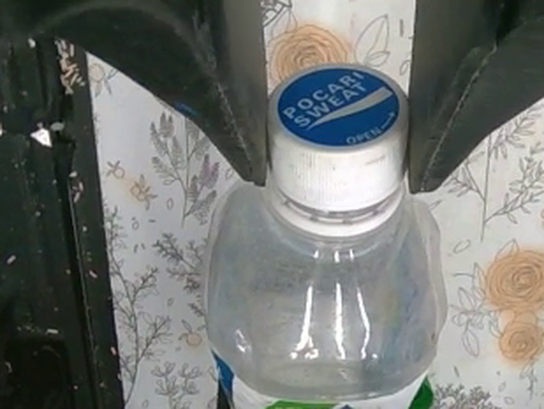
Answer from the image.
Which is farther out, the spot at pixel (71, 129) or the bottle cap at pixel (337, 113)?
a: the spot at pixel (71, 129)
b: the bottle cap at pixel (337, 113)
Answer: a: the spot at pixel (71, 129)
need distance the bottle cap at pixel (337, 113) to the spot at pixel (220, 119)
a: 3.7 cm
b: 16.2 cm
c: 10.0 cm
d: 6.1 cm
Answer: a: 3.7 cm
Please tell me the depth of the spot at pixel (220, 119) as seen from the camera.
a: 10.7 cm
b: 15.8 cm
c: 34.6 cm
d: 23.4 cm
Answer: a: 10.7 cm
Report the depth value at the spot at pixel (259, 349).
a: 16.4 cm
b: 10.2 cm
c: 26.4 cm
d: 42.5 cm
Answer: a: 16.4 cm
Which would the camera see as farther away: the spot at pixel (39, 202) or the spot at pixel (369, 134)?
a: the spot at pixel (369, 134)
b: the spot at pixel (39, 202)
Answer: b: the spot at pixel (39, 202)
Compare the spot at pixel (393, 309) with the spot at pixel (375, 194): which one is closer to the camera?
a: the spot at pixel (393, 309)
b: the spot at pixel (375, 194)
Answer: b: the spot at pixel (375, 194)
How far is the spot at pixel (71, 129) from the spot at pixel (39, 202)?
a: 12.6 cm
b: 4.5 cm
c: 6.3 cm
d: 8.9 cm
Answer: b: 4.5 cm
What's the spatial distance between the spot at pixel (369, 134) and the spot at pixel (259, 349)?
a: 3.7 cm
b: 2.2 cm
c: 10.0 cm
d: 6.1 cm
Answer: d: 6.1 cm
